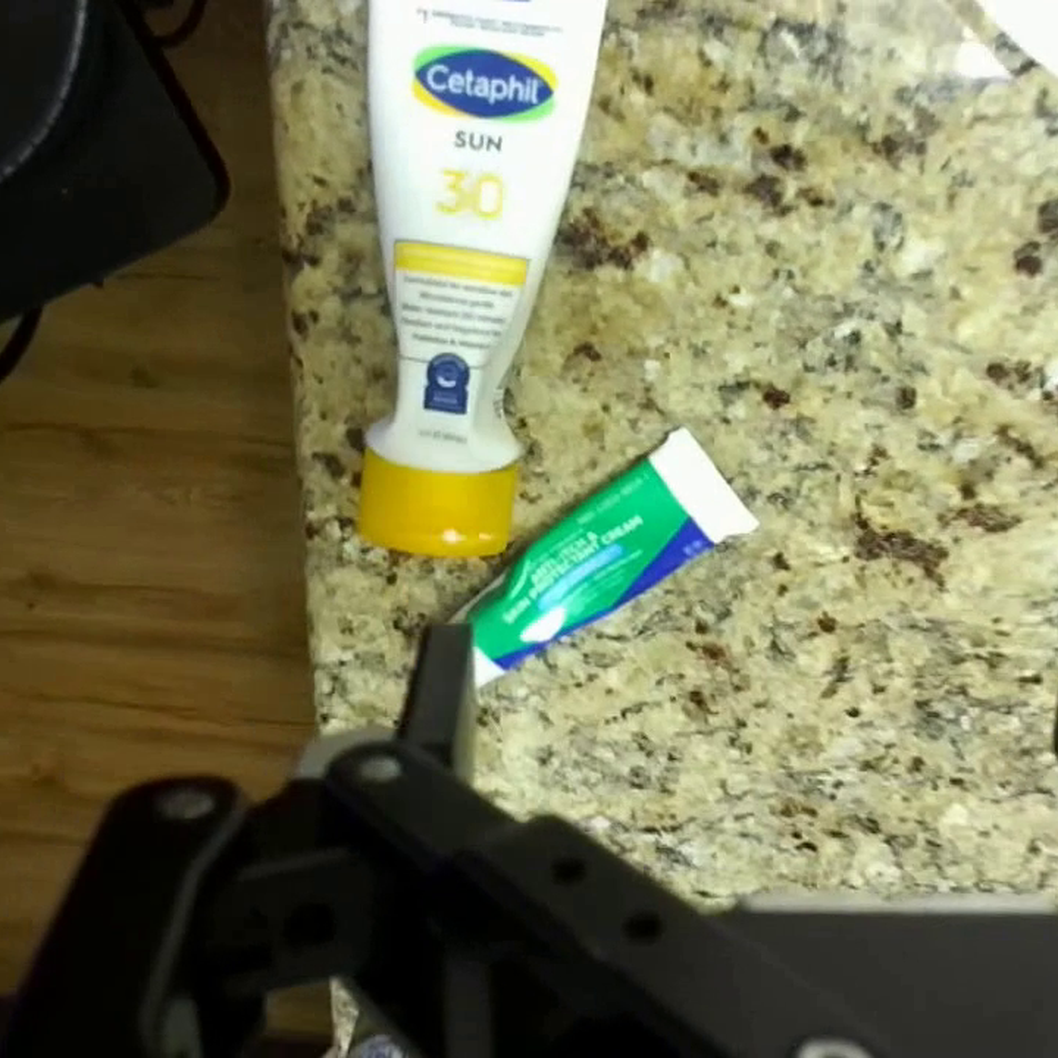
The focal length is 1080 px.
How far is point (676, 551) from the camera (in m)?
0.329
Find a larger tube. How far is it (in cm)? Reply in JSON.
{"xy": [476, 221], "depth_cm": 28.0}
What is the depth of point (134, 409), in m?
1.274
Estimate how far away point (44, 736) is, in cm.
152.6
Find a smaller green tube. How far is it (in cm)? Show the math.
Location: (594, 567)
Endpoints: (565, 516), (619, 608)
Size in the image = sqrt((619 - 565)**2 + (608 - 516)**2) = 107 px
Real size ~ 3.5 cm
Distance from the camera = focal length * real size / size in the image = 1080 * 3.5 / 107 = 35.3 cm
